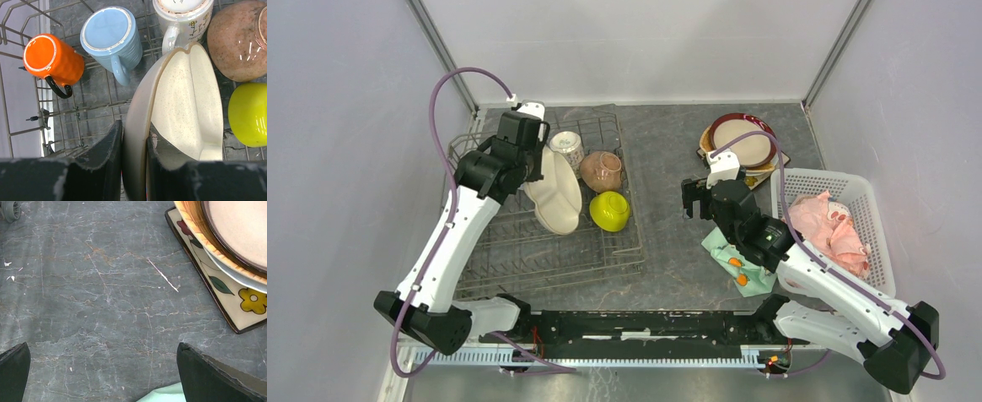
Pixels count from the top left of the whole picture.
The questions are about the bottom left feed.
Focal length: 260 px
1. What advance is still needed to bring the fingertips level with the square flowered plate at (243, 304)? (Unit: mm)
162
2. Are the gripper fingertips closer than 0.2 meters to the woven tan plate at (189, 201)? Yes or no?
no
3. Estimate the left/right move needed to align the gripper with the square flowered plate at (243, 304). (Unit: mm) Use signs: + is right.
193
